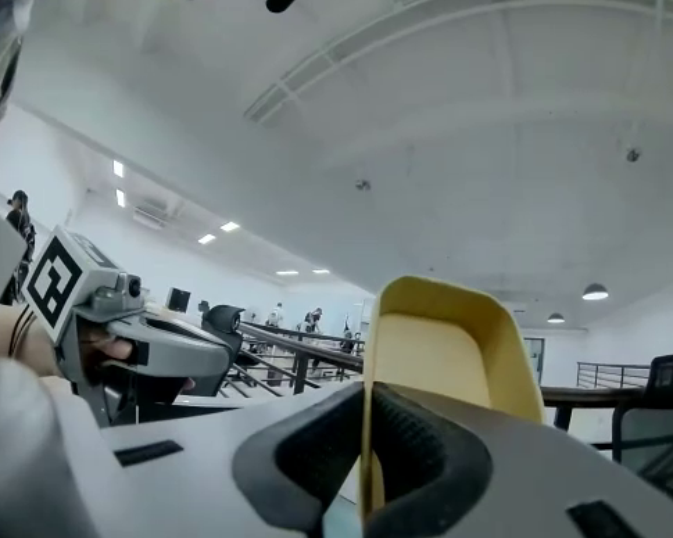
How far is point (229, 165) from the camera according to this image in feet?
7.34

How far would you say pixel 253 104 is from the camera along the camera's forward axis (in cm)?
206.1

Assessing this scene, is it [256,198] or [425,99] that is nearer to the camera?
[425,99]

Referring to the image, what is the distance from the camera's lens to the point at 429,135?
2.16 m

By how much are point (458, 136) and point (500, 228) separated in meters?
2.01

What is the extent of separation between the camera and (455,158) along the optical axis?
233.1 cm

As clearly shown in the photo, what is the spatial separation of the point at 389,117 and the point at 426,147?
631 millimetres

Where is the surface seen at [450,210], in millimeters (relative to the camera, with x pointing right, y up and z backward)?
(1920, 1045, -3186)

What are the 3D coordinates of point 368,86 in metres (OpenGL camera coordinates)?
(0.263, 1.978, -1.850)

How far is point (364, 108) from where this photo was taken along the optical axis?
2114mm

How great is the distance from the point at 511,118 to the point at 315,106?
2.27 meters

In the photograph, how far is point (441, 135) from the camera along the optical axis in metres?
2.10

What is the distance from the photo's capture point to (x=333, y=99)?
82.05 inches

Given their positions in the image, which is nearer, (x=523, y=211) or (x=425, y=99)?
(x=425, y=99)

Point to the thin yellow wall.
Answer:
(447, 340)

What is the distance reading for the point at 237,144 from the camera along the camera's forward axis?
223.8 cm

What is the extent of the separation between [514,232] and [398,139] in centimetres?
271.4
